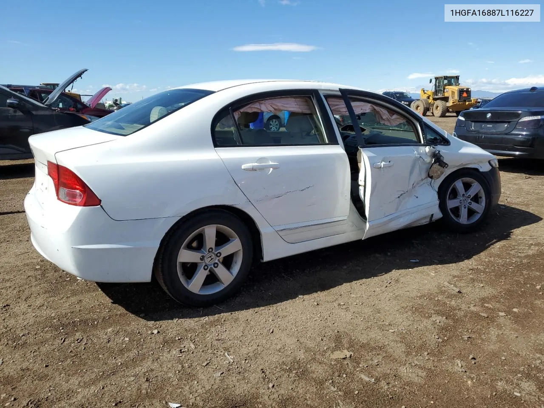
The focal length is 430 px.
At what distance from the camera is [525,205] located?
5914mm

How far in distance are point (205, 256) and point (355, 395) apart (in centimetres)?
135

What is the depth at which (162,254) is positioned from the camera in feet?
9.54

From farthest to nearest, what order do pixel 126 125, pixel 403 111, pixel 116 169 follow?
pixel 403 111, pixel 126 125, pixel 116 169

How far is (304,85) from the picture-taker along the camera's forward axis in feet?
12.0

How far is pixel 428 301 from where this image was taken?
3.32m

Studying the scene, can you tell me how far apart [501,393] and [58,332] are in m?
2.69

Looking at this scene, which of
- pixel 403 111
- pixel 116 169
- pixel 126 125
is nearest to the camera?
pixel 116 169

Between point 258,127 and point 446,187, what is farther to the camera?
point 446,187

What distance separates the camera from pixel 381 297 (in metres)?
3.38

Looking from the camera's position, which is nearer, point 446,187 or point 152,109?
point 152,109

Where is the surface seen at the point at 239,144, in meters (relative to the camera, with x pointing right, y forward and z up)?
(-0.24, 3.20, 0.44)

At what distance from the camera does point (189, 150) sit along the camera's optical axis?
117 inches

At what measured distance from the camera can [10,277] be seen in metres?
3.59

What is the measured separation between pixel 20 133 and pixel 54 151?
5880 mm

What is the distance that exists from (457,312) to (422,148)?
5.54ft

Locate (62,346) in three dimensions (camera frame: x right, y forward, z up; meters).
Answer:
(-1.30, 2.69, -0.89)

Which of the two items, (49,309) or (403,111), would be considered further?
(403,111)

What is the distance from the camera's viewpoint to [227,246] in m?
3.13

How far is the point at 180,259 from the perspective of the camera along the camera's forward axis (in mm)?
2957

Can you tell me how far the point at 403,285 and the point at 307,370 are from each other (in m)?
1.42

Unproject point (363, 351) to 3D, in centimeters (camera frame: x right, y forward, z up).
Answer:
(57, 268, -91)

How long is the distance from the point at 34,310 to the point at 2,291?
49cm
